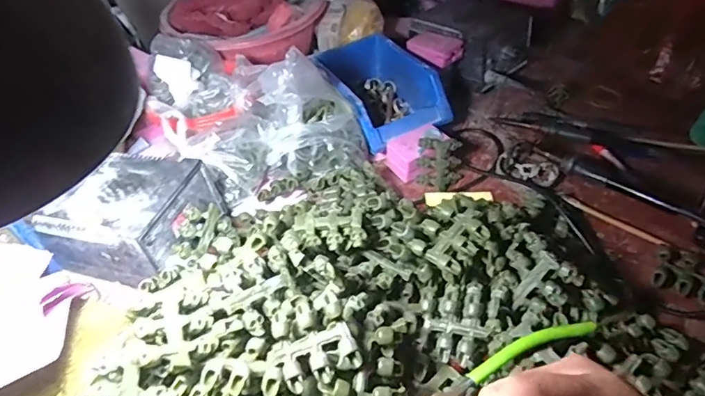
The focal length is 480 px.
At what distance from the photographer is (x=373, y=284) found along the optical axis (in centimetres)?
42.0

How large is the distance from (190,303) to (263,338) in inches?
2.38

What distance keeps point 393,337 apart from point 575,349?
14.1cm

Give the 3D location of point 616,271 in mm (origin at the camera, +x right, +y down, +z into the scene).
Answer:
(252, 70, 460)

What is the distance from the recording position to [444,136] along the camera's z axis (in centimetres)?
58.0

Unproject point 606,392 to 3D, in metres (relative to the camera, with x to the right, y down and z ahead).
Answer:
(0.110, 0.084, 0.209)

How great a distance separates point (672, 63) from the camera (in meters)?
0.620

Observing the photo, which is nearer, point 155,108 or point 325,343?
point 325,343

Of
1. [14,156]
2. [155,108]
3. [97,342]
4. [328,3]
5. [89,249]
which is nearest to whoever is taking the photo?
[14,156]

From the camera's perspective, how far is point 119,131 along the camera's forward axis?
0.612 feet

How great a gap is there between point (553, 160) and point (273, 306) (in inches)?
13.97

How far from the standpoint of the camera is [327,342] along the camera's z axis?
0.339 metres

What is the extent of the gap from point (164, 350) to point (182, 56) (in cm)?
42.4

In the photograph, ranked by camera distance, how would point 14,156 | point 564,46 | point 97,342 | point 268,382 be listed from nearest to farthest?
point 14,156 < point 268,382 < point 97,342 < point 564,46

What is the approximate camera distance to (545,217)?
1.628 feet

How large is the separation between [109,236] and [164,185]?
69mm

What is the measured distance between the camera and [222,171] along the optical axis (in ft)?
1.807

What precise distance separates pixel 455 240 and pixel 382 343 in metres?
0.112

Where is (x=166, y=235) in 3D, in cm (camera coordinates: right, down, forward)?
(-17.9, 3.6, 45.9)

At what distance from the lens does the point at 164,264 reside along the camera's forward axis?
0.456 m

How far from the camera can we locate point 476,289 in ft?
1.357

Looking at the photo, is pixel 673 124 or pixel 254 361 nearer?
pixel 254 361
